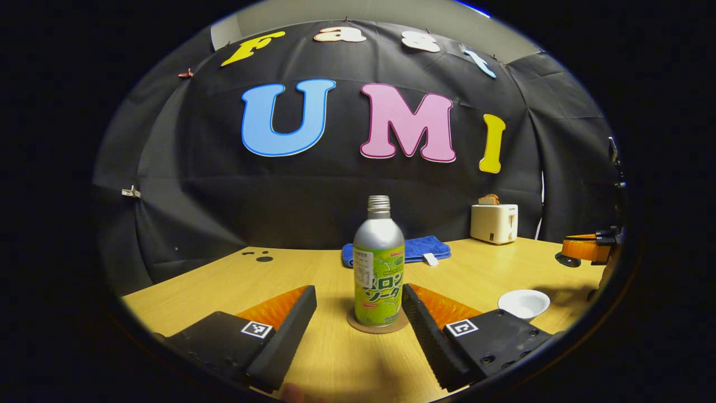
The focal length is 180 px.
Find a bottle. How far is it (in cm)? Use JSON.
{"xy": [378, 241], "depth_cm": 15.6}
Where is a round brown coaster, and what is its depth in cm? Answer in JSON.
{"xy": [401, 321], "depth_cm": 17.0}
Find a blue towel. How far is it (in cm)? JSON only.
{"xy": [423, 245], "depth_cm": 46.2}
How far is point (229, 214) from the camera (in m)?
0.43
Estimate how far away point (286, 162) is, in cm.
41.9
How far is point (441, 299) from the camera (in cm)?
10.4
